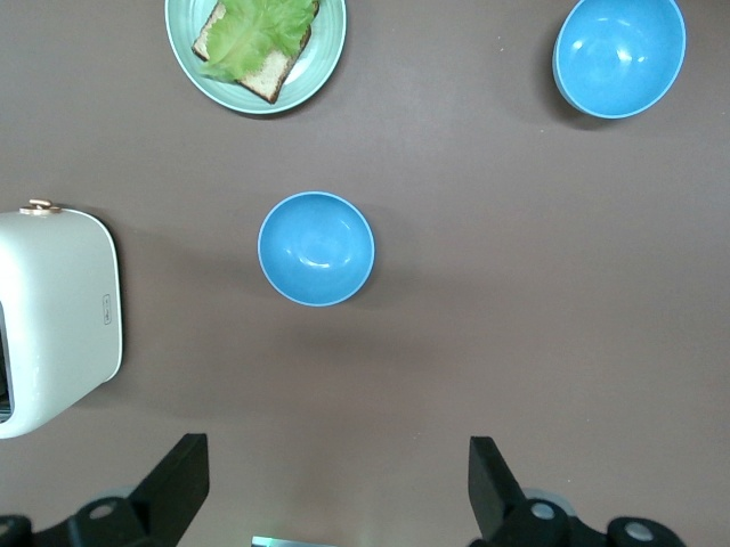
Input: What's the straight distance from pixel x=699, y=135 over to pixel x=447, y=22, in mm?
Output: 331 mm
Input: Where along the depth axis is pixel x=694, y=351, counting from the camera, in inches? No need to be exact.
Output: 23 in
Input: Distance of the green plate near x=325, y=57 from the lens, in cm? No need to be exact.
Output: 51 cm
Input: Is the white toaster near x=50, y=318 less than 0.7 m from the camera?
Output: yes
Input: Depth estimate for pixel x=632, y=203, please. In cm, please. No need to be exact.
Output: 55 cm
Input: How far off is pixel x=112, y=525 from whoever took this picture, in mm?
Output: 98 mm
